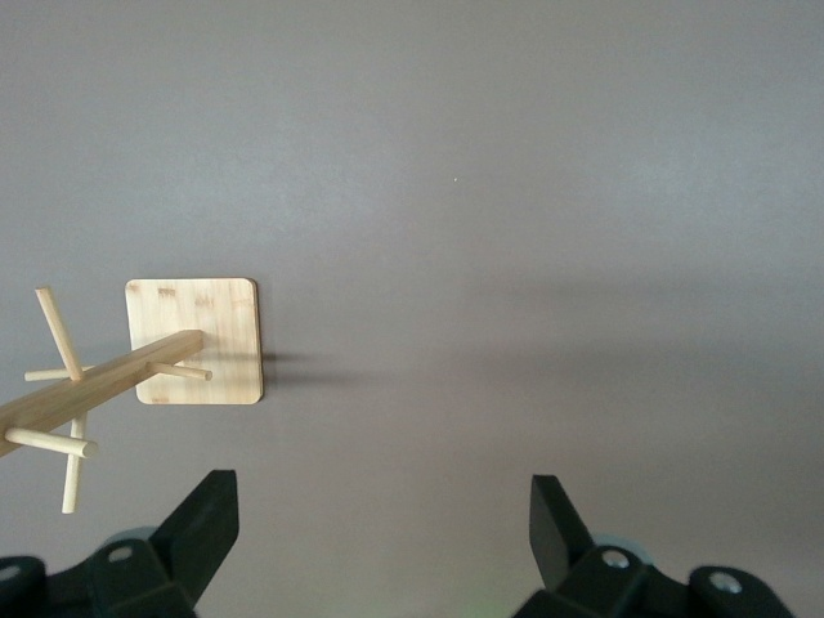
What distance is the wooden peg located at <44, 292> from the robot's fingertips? 34.6 centimeters
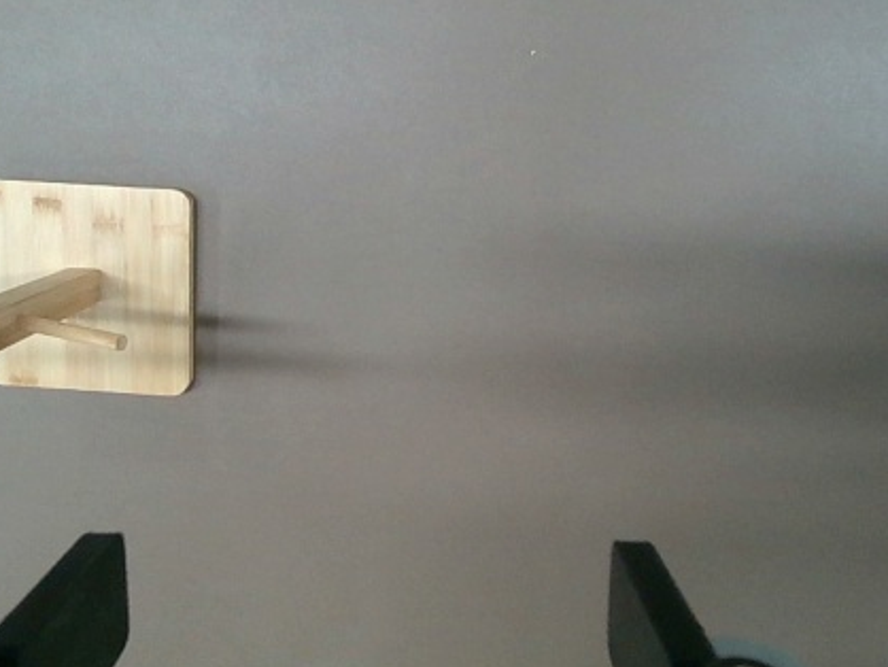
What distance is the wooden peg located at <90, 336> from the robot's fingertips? 36.1 centimeters
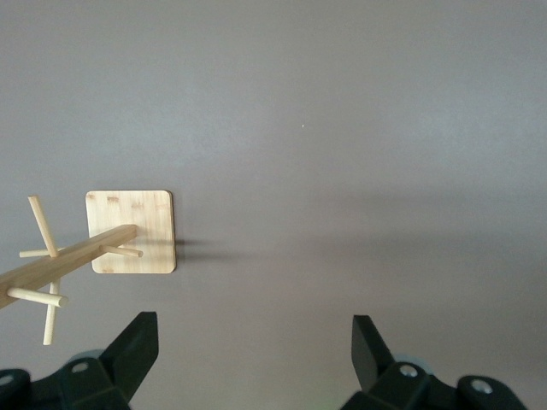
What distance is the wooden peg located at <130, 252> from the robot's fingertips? 36.6 centimeters
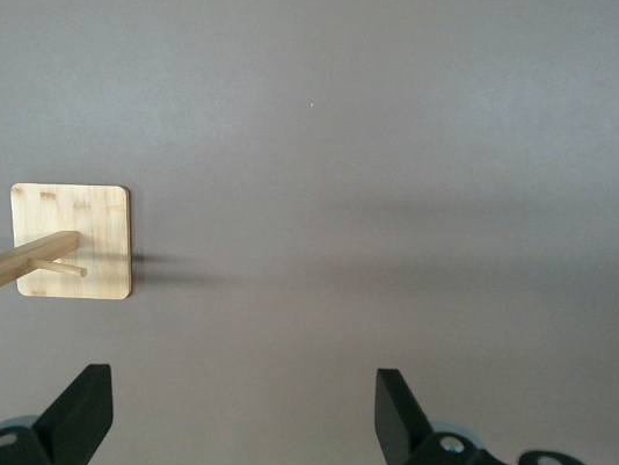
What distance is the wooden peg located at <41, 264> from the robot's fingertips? 40.0 centimeters
